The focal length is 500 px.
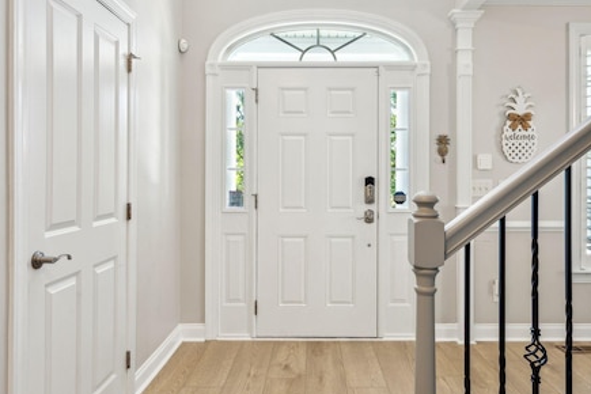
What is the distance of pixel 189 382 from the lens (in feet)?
10.1

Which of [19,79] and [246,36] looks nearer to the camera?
[19,79]

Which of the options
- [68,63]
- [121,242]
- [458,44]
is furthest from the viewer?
[458,44]

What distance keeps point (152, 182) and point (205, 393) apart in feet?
4.29

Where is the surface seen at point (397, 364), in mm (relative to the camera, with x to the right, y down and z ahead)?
(677, 1108, 3326)

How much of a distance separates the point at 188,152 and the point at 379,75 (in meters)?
1.59

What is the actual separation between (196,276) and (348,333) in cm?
125

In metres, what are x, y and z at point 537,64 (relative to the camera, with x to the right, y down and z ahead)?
(1.88, -1.03, 3.79)

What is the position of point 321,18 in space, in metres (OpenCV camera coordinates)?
(0.20, -1.37, 3.80)

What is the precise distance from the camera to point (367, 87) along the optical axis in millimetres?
3787

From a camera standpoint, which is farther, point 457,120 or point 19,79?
point 457,120

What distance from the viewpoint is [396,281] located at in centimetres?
384

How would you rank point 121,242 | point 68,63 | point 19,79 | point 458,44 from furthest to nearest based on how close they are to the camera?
point 458,44 → point 121,242 → point 68,63 → point 19,79

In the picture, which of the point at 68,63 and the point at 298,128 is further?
the point at 298,128

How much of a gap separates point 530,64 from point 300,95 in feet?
5.91

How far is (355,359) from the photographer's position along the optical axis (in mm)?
3426

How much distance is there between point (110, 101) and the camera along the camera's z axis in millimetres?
2552

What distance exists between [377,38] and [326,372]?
2.51 m

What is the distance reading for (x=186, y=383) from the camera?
306cm

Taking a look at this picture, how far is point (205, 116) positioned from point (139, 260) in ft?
4.42

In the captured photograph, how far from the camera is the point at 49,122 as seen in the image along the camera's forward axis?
1979 millimetres

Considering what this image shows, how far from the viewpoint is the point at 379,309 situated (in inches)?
151

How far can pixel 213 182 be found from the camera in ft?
12.7
